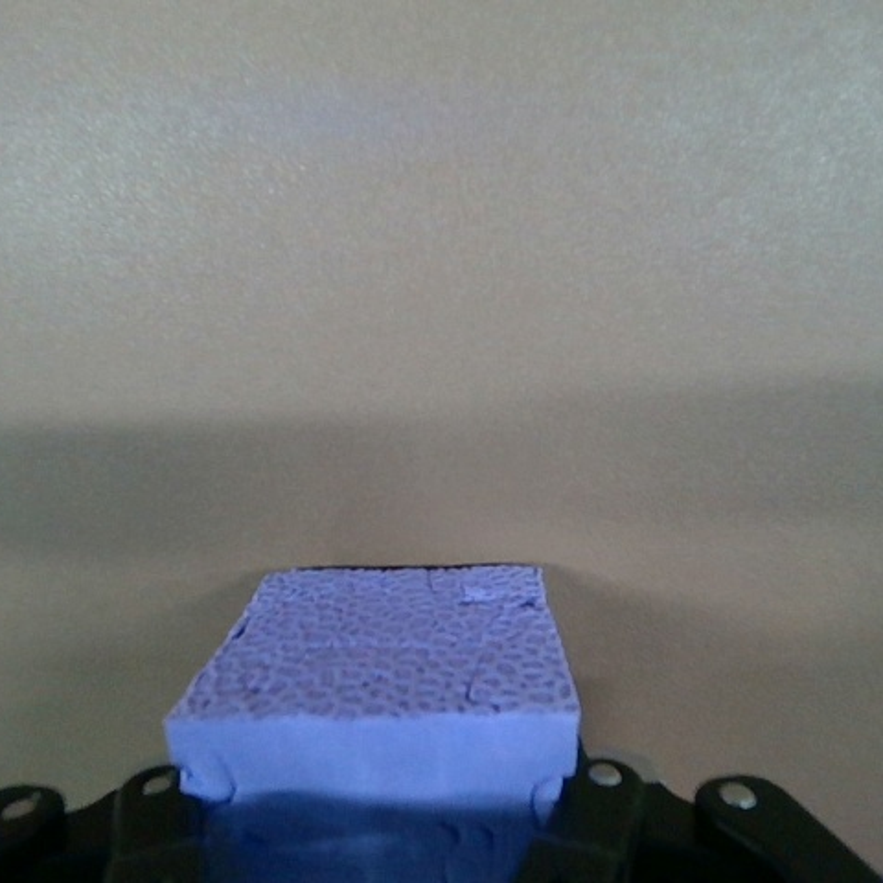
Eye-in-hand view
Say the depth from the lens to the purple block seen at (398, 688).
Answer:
approximately 11.8 centimetres
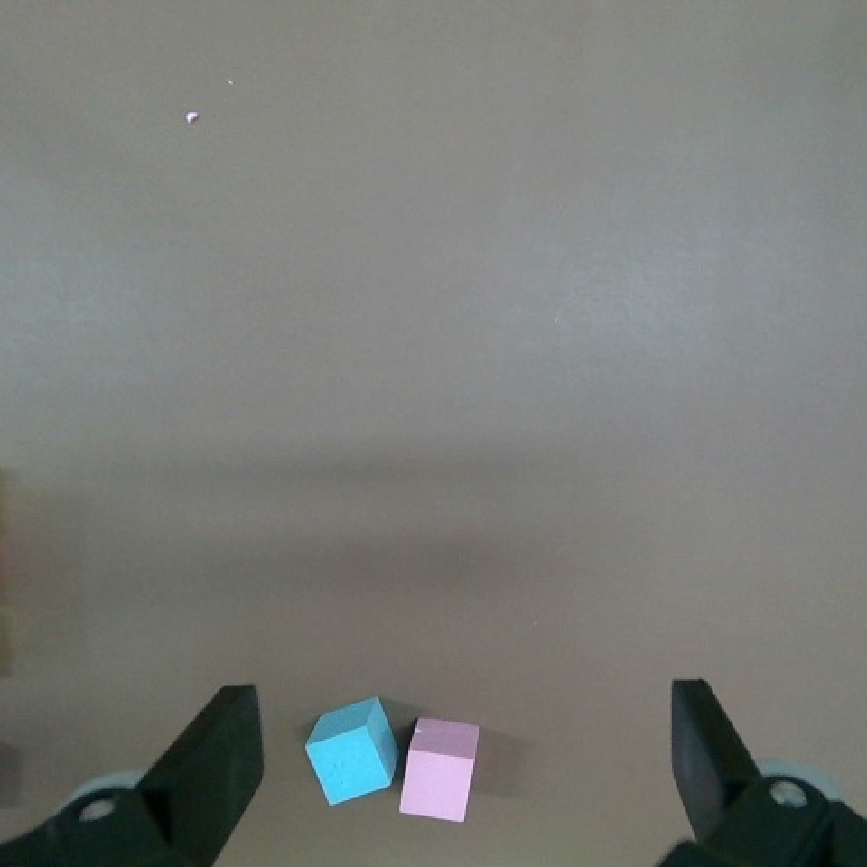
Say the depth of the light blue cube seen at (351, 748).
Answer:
approximately 61.2 centimetres
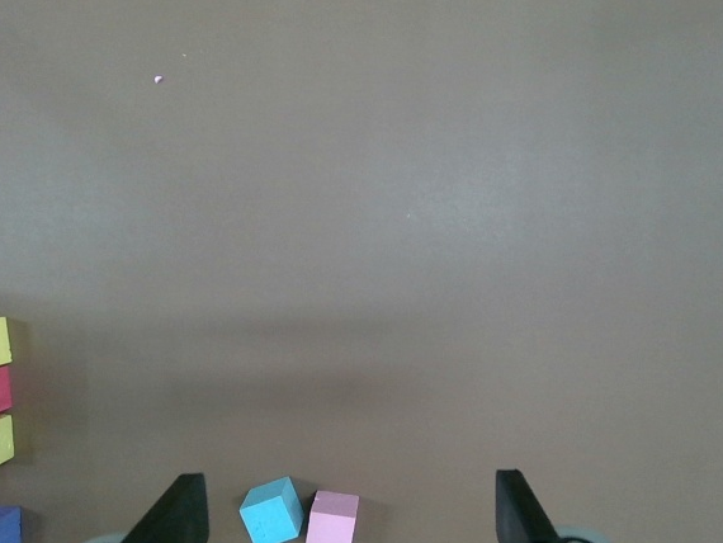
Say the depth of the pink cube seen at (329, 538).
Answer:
approximately 63.0 centimetres
